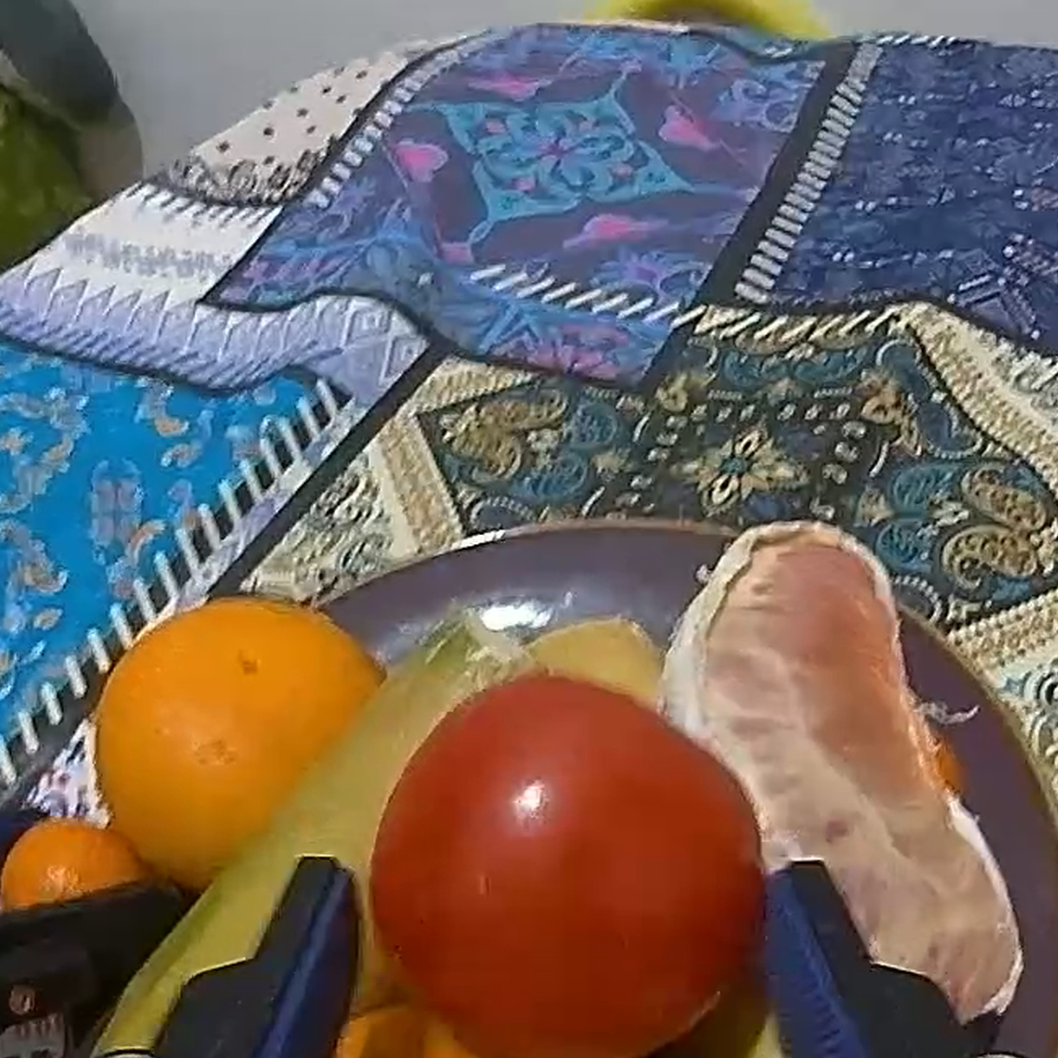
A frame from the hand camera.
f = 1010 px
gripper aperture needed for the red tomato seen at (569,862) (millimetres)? approximately 45 mm
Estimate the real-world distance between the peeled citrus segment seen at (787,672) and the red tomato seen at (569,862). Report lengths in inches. approximately 2.5 in
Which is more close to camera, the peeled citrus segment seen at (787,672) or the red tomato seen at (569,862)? the red tomato
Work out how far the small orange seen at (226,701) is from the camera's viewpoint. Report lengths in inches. approximately 7.0 in
